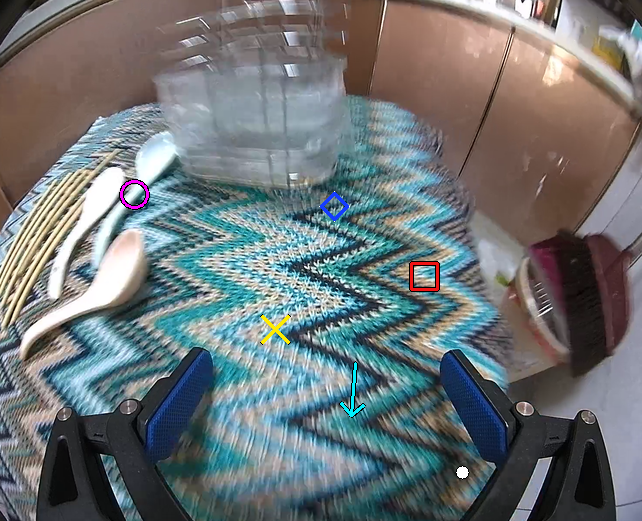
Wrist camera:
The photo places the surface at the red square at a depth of 0.156 metres.
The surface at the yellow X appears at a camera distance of 0.131 metres.
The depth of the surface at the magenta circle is 0.181 metres.
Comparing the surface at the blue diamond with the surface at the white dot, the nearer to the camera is the surface at the white dot.
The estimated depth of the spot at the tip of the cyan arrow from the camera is 0.106 metres.
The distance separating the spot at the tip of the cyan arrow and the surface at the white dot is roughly 0.066 metres.
